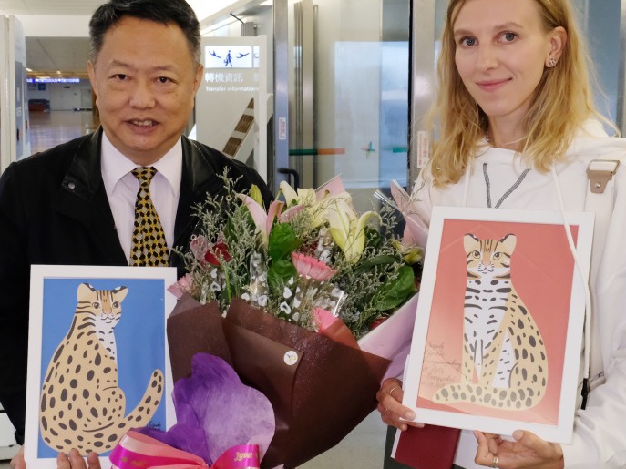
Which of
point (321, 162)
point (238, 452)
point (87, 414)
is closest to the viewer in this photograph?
point (238, 452)

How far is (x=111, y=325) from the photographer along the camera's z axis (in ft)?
4.67

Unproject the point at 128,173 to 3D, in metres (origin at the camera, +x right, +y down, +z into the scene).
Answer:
(-0.41, -0.14, 1.78)

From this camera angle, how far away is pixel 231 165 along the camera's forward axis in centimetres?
194

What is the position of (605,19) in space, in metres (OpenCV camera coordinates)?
(1.58, -1.16, 4.26)

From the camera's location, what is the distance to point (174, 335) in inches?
49.9

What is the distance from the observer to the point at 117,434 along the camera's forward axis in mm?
1413

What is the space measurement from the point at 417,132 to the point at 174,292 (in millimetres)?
2077

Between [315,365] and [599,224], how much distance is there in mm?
554

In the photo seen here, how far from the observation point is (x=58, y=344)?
142cm

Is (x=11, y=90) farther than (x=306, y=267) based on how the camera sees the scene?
Yes

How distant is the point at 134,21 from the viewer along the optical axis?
1.66m

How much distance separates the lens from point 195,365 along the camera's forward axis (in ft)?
3.90

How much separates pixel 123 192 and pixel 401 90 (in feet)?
14.9

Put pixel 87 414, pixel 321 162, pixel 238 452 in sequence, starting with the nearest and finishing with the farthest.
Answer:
pixel 238 452, pixel 87 414, pixel 321 162

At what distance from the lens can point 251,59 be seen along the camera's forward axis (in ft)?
25.8

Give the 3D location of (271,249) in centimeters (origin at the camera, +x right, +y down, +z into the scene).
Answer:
(-6, 2, 124)

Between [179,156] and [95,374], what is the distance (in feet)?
1.99

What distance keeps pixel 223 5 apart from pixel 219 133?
516 centimetres

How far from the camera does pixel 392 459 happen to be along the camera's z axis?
5.37ft

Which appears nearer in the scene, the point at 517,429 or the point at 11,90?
the point at 517,429

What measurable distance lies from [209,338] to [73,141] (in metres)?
0.87

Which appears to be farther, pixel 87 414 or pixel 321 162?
pixel 321 162
